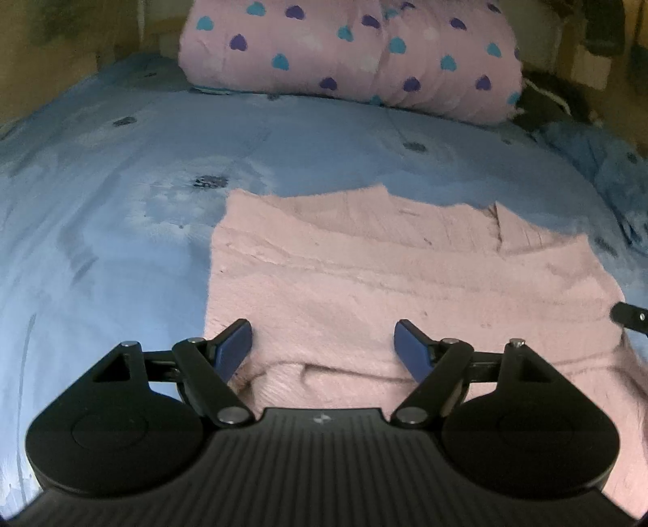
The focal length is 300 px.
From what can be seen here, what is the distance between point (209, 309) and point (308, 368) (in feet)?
0.239

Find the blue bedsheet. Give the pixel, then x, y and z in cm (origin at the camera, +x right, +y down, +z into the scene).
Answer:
[101,202], at (-26.2, -6.3, 28.2)

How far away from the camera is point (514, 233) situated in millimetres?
298

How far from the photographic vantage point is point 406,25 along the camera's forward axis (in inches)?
19.97

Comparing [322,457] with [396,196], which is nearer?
[322,457]

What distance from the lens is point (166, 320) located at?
190mm

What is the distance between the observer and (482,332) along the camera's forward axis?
0.612ft

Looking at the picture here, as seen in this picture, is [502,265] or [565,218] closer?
[502,265]

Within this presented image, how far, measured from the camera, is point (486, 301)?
204 millimetres

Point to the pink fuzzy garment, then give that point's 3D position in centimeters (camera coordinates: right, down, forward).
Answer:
(364, 267), at (3.2, 0.9, 23.5)

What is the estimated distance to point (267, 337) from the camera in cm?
15.8

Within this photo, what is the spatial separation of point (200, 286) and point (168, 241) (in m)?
0.066

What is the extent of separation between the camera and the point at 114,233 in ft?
0.814

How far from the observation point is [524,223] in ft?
1.033

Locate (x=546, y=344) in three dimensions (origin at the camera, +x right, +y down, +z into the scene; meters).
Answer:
(0.175, 0.070, 0.184)

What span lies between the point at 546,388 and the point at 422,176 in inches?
14.85

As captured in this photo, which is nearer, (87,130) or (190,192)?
(190,192)

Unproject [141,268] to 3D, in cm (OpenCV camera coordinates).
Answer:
(-15.3, 1.1, 22.1)

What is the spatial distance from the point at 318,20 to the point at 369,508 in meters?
0.718
